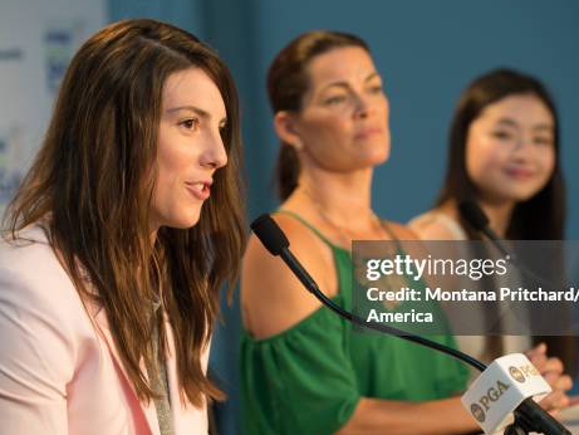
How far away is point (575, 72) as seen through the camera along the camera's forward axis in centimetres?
761

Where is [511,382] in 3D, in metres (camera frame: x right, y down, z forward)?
(0.36, 0.27, 3.29)

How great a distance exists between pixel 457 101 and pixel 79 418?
4.06 metres

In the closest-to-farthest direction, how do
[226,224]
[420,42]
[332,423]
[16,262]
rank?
[16,262], [226,224], [332,423], [420,42]

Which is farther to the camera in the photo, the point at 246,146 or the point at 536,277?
the point at 246,146

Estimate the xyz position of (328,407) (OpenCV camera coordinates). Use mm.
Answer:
(102, 497, 5289)

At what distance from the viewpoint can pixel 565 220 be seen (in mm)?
7379

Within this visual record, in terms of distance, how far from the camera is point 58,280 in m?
3.66

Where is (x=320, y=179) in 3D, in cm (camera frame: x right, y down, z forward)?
(9, -11, 601)

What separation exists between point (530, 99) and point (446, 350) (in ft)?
12.5

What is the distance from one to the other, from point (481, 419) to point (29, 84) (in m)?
4.35

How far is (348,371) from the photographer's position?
5402 millimetres

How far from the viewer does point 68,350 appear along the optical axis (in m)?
3.62

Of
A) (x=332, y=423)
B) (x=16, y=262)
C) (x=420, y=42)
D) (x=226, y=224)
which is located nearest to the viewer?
(x=16, y=262)

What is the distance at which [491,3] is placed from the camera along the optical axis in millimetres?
7626

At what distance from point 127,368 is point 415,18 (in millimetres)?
4081

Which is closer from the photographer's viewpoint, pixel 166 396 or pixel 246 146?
pixel 166 396

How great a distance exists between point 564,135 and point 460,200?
596 mm

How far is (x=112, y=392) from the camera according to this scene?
3751 millimetres

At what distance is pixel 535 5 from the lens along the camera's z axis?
758 cm

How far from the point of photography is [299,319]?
540 centimetres

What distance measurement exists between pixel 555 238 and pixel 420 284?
3275mm

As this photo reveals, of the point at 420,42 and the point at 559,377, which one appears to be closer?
the point at 559,377
